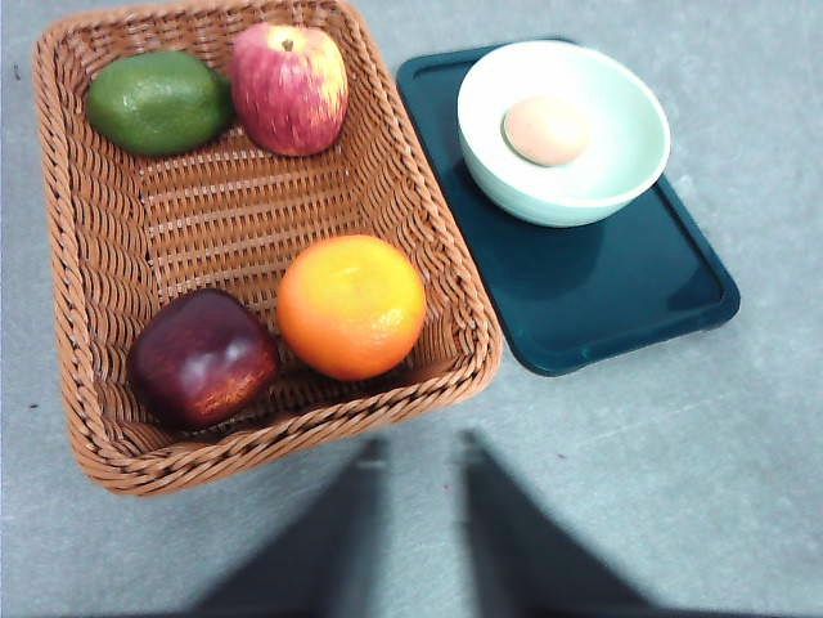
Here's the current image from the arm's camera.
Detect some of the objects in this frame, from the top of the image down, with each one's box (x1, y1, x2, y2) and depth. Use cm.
brown wicker basket: [33, 0, 502, 494], 33.4 cm
red apple: [230, 23, 348, 156], 33.3 cm
light green bowl: [458, 41, 671, 227], 39.6 cm
dark blue tray: [397, 46, 739, 376], 37.6 cm
green avocado: [86, 50, 234, 156], 33.7 cm
brown egg: [503, 97, 590, 166], 42.7 cm
orange fruit: [276, 236, 426, 380], 27.7 cm
red apple: [127, 288, 278, 430], 25.8 cm

